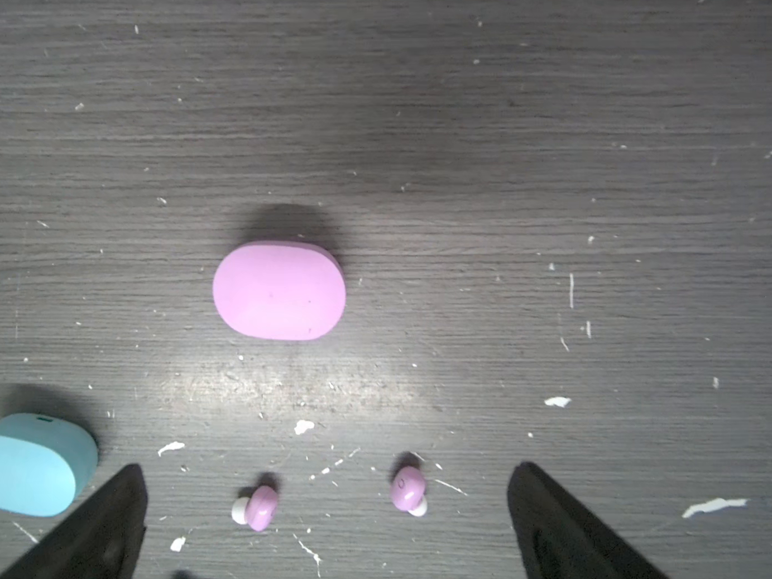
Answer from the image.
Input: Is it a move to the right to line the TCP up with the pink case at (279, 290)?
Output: No
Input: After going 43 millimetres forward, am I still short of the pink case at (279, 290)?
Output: Yes
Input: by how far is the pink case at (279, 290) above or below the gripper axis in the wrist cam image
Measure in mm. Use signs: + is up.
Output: +8
